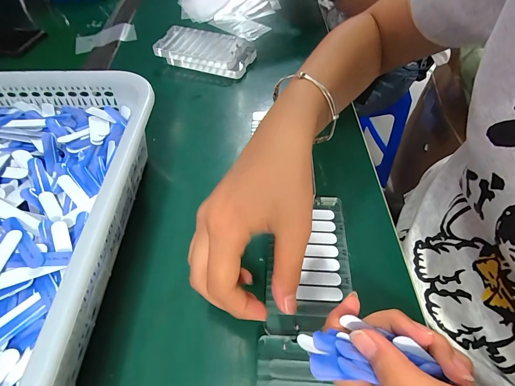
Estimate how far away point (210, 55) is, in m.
0.42
